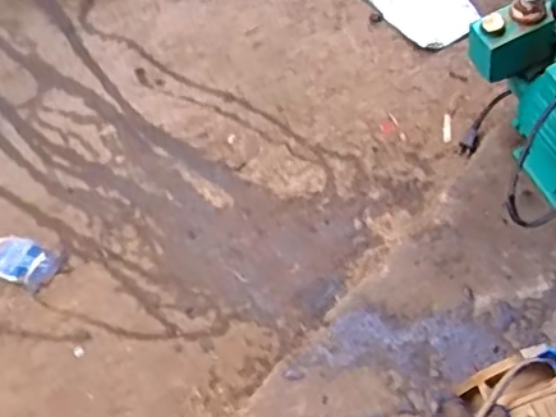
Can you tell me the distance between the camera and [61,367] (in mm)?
1084

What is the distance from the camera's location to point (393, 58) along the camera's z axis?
128.3cm

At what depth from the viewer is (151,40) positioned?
1.503 metres

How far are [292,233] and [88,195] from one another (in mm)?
372

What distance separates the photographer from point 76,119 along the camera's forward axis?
1398mm

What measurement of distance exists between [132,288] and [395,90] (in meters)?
0.538

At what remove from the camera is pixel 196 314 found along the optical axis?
1.077 meters

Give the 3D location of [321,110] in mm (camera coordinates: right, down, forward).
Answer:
(81, -169, 1251)

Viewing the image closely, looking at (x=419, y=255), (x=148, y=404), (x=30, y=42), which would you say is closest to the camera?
(x=419, y=255)

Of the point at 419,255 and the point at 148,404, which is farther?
the point at 148,404

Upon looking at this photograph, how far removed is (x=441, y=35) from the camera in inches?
49.54

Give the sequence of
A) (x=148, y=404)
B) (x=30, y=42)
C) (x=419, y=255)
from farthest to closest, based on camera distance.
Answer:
(x=30, y=42) > (x=148, y=404) > (x=419, y=255)

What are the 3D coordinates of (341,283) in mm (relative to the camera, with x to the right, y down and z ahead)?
(98, 108, 1047)

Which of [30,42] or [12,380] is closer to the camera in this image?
[12,380]

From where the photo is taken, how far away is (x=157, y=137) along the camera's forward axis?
1320mm

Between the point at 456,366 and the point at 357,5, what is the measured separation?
2.679ft

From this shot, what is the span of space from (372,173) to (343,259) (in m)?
0.162

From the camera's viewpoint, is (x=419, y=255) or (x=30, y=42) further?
(x=30, y=42)

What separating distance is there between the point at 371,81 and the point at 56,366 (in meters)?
0.670

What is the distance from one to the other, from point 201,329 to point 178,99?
487mm

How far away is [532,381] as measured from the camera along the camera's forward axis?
666mm

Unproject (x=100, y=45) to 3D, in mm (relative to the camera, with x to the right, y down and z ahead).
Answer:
(-344, -328, 1527)

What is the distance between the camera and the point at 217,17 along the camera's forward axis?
1488 mm
